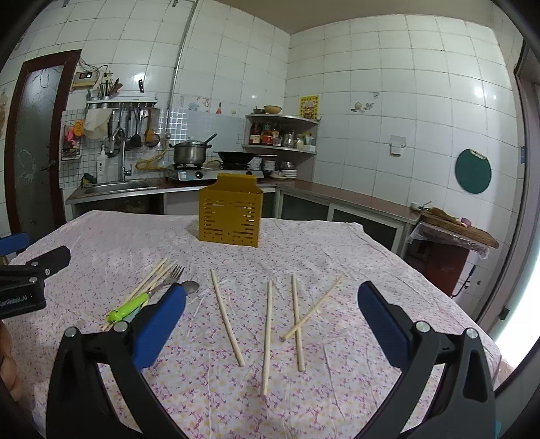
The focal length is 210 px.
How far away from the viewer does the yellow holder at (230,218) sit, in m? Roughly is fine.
roughly 0.50 m
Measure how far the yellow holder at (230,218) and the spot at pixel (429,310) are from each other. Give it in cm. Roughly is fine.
roughly 48 cm
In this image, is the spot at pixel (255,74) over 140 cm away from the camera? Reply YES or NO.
YES
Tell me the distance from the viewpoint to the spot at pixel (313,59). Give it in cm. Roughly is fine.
roughly 181 cm
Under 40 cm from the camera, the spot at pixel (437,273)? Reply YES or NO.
NO
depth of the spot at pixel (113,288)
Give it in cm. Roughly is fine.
roughly 27 cm
